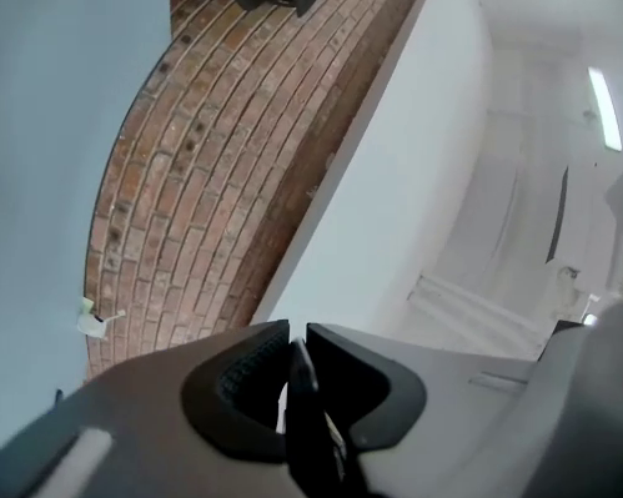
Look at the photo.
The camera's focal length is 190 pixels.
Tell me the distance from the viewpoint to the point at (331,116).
I'd say 25.9 inches.

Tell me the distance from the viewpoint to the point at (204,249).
I'd say 23.8 inches.

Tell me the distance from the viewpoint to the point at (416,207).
I'd say 41.2 inches.

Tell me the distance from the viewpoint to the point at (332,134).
I'd say 27.4 inches.

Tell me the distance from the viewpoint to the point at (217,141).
I'd say 19.0 inches.

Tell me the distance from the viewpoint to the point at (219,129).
I'd say 18.4 inches.

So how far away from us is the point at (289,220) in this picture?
Somewhere near 29.8 inches.

